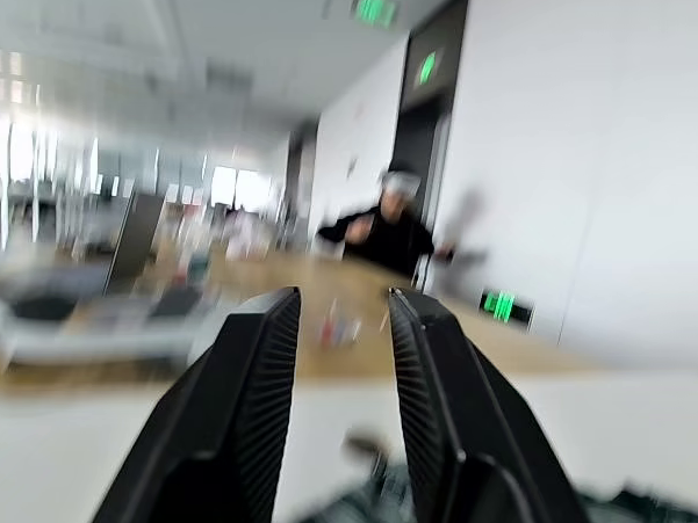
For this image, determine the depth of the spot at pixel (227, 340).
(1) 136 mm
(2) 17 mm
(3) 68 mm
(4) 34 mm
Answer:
(3)
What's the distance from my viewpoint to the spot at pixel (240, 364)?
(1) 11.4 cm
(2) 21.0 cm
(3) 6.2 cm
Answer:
(3)
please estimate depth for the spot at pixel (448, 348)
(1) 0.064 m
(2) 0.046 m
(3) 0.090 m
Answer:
(1)
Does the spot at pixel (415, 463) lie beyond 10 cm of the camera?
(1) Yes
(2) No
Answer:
(2)
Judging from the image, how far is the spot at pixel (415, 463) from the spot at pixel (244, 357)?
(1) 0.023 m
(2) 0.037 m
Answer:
(2)
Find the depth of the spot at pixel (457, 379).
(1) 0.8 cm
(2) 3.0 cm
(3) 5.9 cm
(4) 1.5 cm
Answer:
(3)
